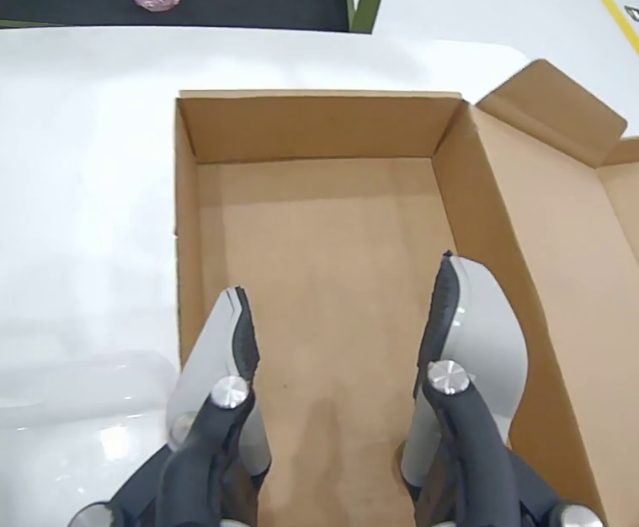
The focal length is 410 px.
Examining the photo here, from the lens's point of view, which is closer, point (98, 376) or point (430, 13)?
point (98, 376)

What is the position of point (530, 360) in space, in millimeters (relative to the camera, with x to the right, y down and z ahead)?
(137, 63, 247)

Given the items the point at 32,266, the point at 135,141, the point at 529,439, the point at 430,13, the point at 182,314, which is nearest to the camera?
the point at 182,314

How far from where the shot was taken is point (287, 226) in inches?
12.64

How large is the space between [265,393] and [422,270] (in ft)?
0.49

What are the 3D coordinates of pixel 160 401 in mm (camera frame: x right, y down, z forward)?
(-103, 88, 262)

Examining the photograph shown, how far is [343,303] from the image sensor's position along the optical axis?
0.981 ft

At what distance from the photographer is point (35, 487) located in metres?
0.24

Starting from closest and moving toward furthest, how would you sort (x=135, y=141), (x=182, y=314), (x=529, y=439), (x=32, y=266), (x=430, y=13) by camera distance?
(x=182, y=314) → (x=529, y=439) → (x=32, y=266) → (x=135, y=141) → (x=430, y=13)

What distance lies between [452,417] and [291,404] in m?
0.20

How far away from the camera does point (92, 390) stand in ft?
0.86

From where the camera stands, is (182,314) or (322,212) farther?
(322,212)

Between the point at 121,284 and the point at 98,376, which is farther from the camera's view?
the point at 121,284

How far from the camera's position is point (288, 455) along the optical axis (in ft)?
0.83

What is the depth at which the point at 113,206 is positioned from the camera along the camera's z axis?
0.32m

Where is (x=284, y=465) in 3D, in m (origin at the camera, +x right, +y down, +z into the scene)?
(-0.023, 0.128, 0.249)

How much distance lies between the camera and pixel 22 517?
230mm

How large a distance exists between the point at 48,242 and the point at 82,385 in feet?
0.36

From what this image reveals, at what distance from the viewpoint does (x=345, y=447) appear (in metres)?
0.26

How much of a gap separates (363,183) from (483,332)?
0.865ft

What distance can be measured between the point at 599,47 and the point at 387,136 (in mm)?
1860

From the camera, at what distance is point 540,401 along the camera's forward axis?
0.24 meters

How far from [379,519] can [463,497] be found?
216 mm
